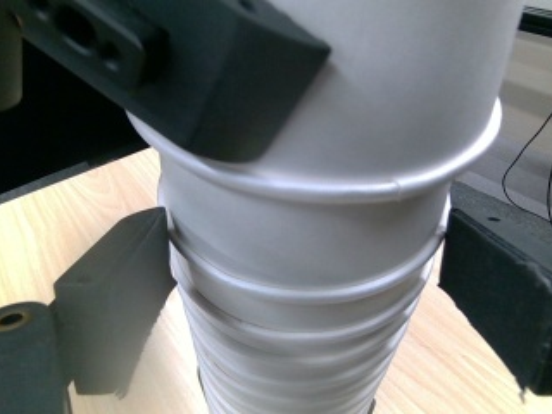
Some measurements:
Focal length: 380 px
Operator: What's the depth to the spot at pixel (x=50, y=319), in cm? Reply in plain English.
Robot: Relative to the camera, the spot at pixel (x=50, y=319) sits at a depth of 6 centimetres.
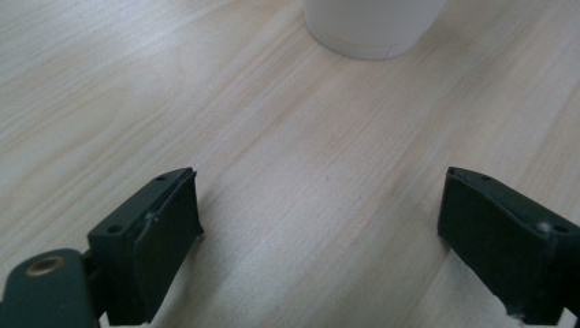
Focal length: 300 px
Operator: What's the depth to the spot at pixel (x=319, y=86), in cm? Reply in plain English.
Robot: Relative to the camera, the spot at pixel (x=319, y=86) sits at a depth of 13 centimetres.
